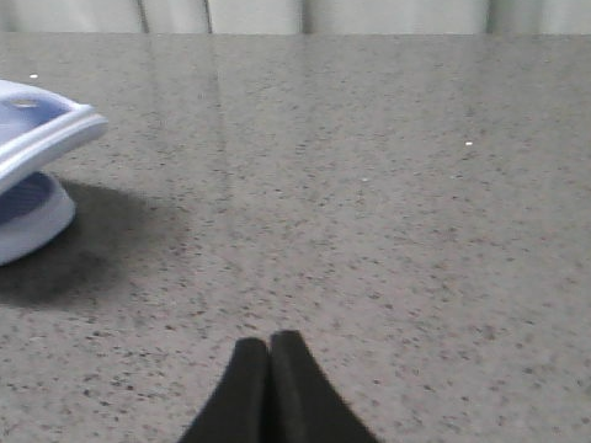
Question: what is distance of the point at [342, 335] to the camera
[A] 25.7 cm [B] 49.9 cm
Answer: [A]

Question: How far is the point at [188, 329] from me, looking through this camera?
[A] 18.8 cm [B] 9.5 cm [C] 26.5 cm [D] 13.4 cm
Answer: [C]

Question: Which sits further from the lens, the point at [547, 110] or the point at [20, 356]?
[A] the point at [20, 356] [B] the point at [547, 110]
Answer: [B]

